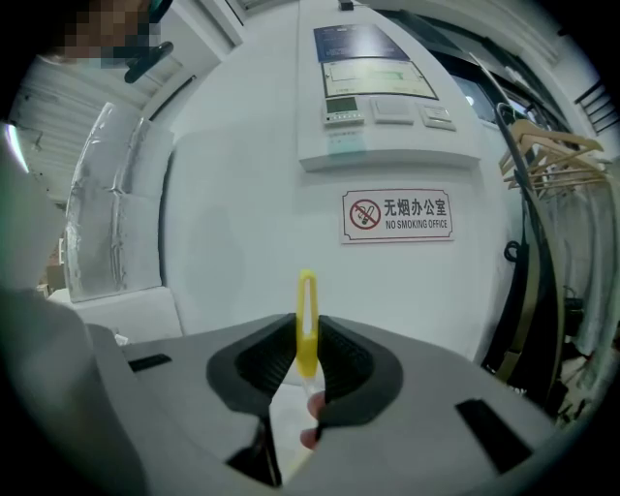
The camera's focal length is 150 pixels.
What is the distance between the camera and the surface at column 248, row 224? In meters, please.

0.355

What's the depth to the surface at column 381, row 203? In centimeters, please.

28.7

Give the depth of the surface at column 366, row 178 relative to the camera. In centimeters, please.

29.6

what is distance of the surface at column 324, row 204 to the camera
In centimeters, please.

31.6

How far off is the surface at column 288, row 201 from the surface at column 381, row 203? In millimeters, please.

208

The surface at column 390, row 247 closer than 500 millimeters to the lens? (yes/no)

yes

